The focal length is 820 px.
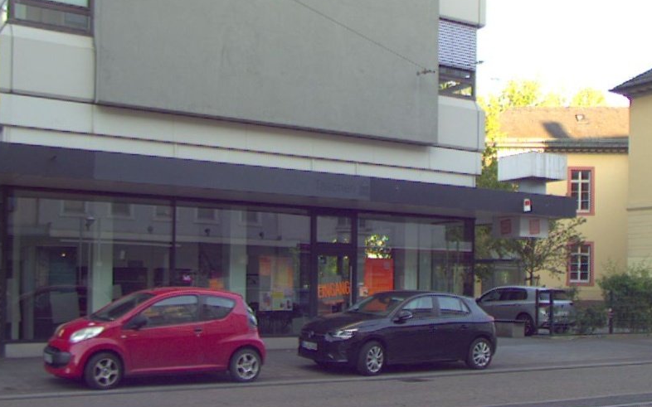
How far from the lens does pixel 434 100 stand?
69.8 feet

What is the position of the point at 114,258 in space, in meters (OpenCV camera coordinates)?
(-5.24, 1.30, 19.84)

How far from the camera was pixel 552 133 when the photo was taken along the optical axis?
1841 inches

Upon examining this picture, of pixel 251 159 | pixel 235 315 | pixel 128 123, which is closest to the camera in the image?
pixel 235 315

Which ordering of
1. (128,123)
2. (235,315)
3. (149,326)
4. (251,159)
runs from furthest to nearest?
1. (251,159)
2. (128,123)
3. (235,315)
4. (149,326)

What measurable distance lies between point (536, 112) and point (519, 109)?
950 millimetres

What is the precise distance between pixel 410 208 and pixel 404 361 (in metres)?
6.18

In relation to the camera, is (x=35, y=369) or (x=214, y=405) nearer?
(x=214, y=405)

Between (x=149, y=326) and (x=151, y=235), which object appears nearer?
(x=149, y=326)

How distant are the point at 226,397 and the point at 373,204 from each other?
10.3 metres

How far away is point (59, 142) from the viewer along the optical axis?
46.1 feet

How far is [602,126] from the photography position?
156 ft

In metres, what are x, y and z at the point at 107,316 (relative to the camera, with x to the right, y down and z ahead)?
(-3.25, 1.61, 11.89)

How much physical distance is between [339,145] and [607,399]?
1085 centimetres

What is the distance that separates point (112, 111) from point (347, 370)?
7.09 m

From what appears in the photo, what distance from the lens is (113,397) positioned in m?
10.3

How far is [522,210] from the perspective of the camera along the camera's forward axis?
21.0 metres

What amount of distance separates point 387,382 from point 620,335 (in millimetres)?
12371

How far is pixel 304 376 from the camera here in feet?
43.5

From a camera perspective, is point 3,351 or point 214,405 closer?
point 214,405

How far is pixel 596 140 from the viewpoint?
152 ft

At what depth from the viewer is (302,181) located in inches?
660

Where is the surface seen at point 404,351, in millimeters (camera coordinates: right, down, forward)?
(1418, 2589, 14838)
